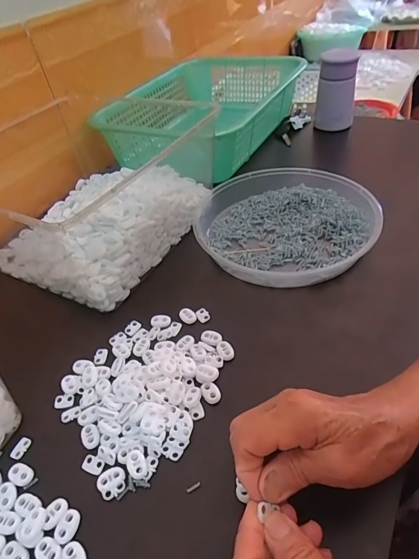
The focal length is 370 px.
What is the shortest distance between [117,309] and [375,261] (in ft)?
1.013

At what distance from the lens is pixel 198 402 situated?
1.111ft

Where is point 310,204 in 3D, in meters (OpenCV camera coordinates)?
(0.145, -0.107, 0.534)

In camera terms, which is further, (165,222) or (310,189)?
(310,189)

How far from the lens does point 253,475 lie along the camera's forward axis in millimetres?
233

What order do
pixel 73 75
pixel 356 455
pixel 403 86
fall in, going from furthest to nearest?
pixel 403 86 → pixel 73 75 → pixel 356 455

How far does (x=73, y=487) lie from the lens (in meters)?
0.298

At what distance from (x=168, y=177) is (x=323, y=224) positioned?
23.8 centimetres

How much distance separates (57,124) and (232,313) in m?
0.473

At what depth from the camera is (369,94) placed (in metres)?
1.147

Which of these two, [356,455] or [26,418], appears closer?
[356,455]

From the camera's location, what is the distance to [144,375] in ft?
1.153

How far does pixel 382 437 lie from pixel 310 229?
32.2cm

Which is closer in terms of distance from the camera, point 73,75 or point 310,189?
point 310,189

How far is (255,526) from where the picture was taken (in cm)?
21.5

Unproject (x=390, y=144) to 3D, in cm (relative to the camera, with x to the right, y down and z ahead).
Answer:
(34.3, -25.5, 70.8)

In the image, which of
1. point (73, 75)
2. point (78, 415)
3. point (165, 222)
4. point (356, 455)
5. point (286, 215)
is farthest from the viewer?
point (73, 75)

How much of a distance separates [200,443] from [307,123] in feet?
2.264

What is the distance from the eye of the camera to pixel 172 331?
1.332 feet

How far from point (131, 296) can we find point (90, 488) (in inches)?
8.62

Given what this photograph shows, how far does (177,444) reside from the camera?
1.026ft

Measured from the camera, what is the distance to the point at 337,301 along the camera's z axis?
0.413m

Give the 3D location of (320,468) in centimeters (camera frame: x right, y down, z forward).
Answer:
(6.6, 11.3, 21.8)
